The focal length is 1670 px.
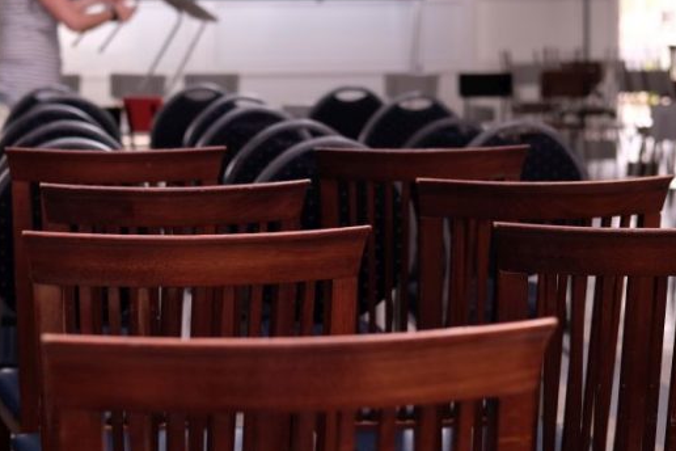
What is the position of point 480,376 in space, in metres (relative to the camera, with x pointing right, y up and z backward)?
(0.11, -0.12, -1.32)

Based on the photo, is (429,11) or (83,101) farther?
(429,11)

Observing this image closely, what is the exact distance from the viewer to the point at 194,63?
15.9 metres

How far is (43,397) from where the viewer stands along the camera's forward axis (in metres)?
1.45

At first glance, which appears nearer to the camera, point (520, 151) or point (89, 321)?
point (89, 321)

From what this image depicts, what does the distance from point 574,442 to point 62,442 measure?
0.99m

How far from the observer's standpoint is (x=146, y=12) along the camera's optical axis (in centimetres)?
1555

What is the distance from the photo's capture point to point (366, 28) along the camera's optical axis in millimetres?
15960

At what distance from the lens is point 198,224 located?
248 cm

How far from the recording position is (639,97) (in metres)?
16.9

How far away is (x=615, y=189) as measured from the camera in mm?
2626

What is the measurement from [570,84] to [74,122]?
29.6ft

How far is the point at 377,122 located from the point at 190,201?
3032 mm

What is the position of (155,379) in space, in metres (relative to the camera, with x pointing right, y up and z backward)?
(-0.14, -0.12, -1.26)

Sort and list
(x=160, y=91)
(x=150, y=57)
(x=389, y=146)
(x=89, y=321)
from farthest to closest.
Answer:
(x=150, y=57)
(x=160, y=91)
(x=389, y=146)
(x=89, y=321)

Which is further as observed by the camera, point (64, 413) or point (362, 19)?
point (362, 19)

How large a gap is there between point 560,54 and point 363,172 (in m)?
13.1

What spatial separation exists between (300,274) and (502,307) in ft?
1.12

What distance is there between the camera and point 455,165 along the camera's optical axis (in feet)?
11.5

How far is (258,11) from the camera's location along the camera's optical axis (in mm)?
15785

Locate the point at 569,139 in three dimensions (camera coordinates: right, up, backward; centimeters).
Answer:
(184, 68, -1339)

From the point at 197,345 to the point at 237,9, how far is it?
14.7 m

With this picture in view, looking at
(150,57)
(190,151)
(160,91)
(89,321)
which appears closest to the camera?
(89,321)
